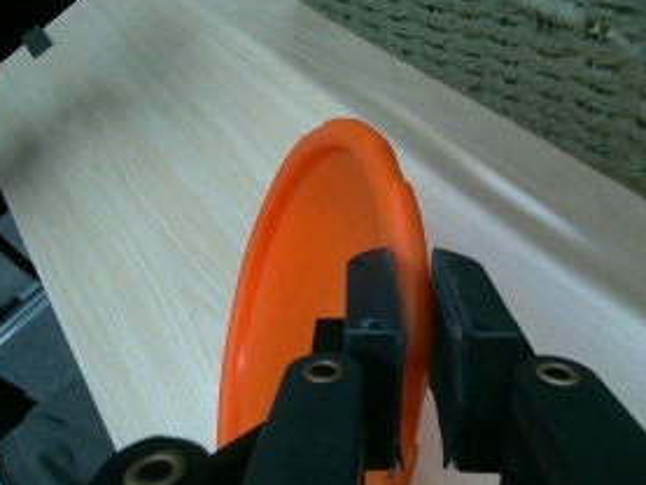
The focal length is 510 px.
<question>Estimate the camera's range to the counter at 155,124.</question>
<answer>0.359 metres</answer>
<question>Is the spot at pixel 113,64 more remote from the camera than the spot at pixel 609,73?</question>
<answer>yes</answer>
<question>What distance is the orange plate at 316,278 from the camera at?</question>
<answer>0.202 metres</answer>
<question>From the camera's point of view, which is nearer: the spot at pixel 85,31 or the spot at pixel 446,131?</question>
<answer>the spot at pixel 446,131</answer>
